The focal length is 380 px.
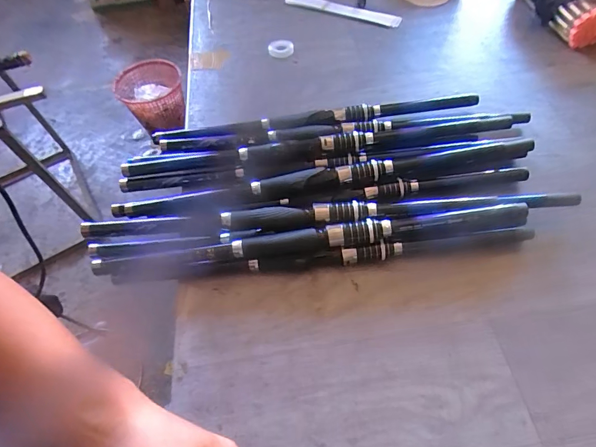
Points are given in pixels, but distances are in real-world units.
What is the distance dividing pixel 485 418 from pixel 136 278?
0.418 metres

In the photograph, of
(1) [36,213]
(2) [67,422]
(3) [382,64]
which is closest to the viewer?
(2) [67,422]

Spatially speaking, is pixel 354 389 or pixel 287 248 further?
pixel 287 248

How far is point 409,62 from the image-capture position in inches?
26.52

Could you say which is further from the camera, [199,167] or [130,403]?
[199,167]

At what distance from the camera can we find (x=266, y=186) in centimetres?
50.5

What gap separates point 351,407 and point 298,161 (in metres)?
0.319

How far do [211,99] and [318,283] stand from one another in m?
0.399

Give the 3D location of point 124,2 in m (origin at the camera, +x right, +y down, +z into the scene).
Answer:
(-0.936, -1.197, 2.087)

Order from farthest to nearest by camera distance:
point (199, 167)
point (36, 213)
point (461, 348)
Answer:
point (36, 213) → point (199, 167) → point (461, 348)

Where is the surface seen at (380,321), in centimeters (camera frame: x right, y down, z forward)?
(9.6, 11.3, 43.1)

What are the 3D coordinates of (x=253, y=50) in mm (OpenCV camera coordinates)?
(-85, -334, 735)

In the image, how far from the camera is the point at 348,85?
0.645m

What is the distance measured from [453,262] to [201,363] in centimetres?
31.9

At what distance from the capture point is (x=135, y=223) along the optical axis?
0.467m

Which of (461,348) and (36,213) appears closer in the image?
(461,348)

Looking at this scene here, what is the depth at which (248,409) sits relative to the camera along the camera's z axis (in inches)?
15.22

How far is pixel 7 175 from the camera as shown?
1.569 metres

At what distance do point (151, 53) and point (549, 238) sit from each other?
1912 millimetres

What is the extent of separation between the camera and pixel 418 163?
507mm

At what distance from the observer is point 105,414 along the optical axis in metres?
0.278

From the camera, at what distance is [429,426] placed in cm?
37.1

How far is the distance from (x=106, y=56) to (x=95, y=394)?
7.116ft
